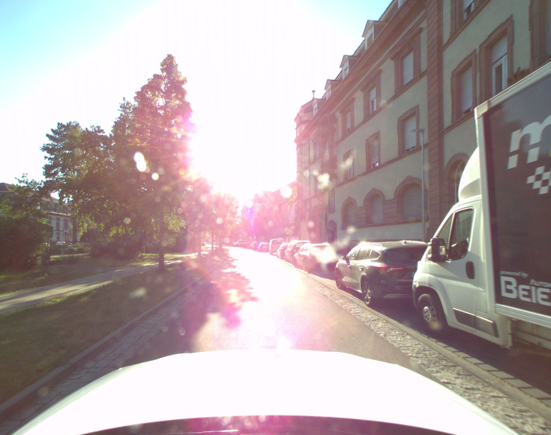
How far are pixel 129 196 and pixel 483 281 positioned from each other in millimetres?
11710

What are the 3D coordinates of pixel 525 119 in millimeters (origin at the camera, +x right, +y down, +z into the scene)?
(2316, -887, 2974)

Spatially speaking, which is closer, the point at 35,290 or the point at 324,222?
the point at 35,290

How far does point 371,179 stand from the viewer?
23.1 metres

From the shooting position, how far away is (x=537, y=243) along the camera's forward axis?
2.86 meters

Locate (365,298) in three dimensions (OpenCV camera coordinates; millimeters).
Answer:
(2130, 1928, 7016)

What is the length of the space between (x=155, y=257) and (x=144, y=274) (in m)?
12.7

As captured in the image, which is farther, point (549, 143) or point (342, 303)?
point (342, 303)

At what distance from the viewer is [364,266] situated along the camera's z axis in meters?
7.12

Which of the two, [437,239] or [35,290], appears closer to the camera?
[437,239]

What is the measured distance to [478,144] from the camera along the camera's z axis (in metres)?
3.55

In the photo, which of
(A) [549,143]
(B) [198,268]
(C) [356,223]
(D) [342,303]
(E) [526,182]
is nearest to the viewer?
(A) [549,143]

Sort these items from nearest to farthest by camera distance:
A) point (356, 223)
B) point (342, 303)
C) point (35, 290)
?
point (342, 303)
point (35, 290)
point (356, 223)

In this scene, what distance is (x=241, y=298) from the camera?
291 inches

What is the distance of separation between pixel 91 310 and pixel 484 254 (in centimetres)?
675

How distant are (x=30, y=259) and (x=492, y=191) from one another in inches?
612

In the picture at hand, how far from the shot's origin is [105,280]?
9.91 metres

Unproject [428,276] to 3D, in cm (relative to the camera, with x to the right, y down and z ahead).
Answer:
(244, 95, 484)

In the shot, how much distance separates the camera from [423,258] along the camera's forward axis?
501cm

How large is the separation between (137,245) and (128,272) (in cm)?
954

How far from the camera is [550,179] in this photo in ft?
8.98

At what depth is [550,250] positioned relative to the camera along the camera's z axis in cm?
273

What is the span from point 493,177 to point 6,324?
24.4ft
